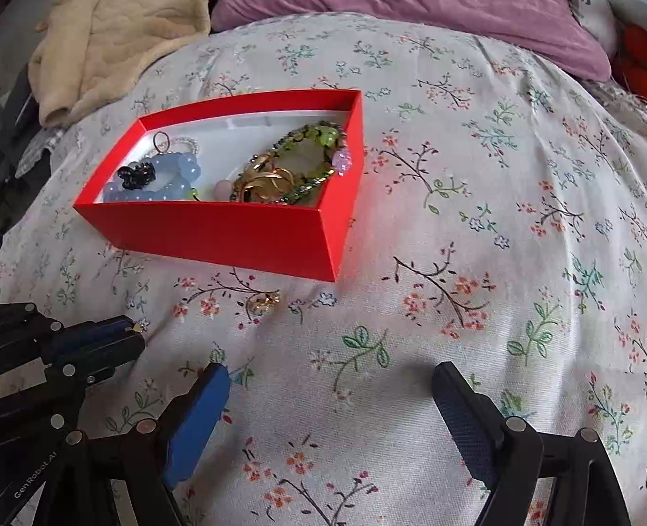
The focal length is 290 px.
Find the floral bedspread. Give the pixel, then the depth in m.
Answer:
[504,253], 0.136 m

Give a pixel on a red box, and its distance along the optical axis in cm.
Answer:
(230,234), 12.7 cm

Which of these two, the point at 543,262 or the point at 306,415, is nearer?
the point at 306,415

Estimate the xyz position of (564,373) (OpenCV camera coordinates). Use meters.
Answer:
(0.119, 0.051, 0.097)

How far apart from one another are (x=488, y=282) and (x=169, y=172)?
19.7 cm

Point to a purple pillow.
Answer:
(388,6)

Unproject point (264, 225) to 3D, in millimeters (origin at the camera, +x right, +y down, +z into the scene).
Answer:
(-24, -16, 115)

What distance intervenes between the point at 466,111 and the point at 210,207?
21.9cm

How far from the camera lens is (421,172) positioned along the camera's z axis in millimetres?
174

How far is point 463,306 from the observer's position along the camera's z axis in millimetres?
123

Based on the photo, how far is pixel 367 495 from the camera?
8.6cm

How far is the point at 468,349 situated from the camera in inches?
4.40

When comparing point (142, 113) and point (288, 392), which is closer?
point (288, 392)

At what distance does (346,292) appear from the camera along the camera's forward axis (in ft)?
0.459

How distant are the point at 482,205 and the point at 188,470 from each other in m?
0.193

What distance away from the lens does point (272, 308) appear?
0.141m

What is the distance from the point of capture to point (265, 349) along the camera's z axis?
128 mm

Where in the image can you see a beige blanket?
(122,29)

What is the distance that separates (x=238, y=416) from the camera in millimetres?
110

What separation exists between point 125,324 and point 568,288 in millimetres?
249

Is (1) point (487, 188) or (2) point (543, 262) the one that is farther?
(1) point (487, 188)
